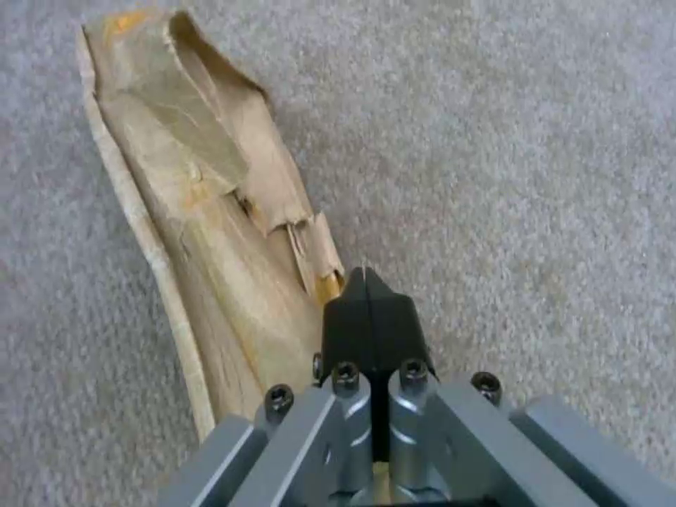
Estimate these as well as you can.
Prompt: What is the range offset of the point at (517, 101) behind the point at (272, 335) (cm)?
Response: 8.7

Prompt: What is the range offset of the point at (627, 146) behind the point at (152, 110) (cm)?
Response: 8.6

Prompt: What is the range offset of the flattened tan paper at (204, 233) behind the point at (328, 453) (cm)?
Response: 3.8

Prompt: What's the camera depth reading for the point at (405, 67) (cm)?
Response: 19.6

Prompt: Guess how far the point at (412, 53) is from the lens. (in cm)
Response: 20.0

